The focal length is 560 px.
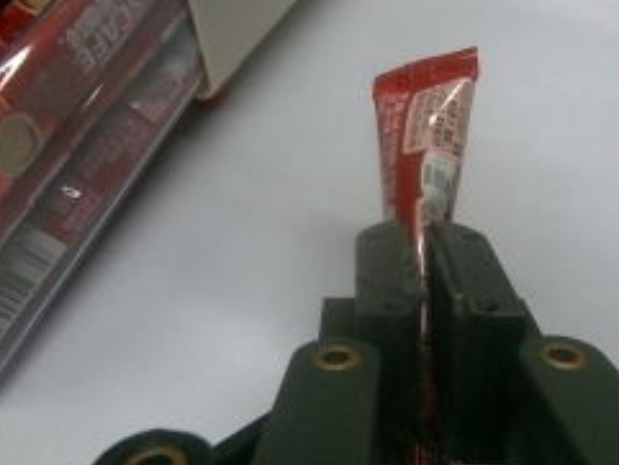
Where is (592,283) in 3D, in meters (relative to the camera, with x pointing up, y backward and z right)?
(-0.016, -0.162, 0.086)

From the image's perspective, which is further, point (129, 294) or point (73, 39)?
point (129, 294)

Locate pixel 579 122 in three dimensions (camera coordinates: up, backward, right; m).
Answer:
(0.041, -0.200, 0.101)

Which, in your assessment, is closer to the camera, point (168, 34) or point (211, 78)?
point (168, 34)

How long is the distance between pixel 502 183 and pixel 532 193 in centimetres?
1.1

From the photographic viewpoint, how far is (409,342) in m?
0.08

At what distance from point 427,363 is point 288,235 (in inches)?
3.84

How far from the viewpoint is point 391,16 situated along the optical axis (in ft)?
0.79

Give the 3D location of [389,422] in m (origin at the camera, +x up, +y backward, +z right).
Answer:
(-0.027, -0.078, 0.011)

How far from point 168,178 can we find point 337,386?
145 mm

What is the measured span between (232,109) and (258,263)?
0.225ft

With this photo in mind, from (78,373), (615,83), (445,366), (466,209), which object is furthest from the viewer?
(615,83)

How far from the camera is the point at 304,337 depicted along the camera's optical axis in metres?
0.16

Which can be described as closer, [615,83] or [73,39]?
[73,39]

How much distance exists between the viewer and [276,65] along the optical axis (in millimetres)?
226

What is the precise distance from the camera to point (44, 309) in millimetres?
160

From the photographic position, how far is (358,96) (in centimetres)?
21.3

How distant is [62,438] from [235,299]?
55 mm

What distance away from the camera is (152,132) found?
172mm

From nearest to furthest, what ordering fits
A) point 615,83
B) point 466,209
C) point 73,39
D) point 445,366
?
point 445,366
point 73,39
point 466,209
point 615,83

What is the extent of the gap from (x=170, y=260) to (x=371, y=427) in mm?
129

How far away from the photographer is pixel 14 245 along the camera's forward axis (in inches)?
5.71

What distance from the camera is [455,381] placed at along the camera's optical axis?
0.247ft
